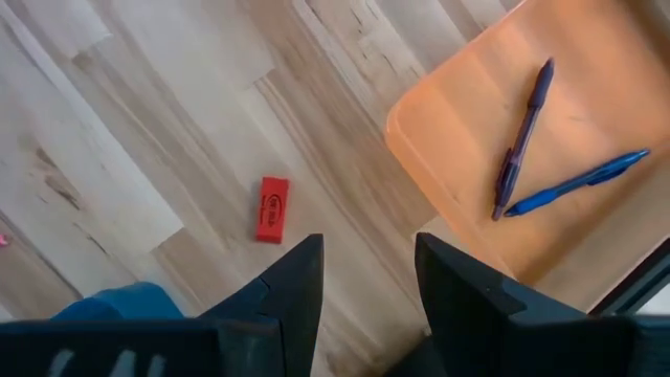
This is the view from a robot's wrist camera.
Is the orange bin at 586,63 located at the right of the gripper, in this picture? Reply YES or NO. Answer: YES
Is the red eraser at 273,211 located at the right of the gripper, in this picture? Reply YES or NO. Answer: NO
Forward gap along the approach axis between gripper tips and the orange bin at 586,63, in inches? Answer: about 8.4 in
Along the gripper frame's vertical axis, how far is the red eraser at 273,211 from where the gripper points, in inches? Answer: down by 1.9 in
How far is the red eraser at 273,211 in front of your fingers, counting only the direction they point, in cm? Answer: about 13.7 cm
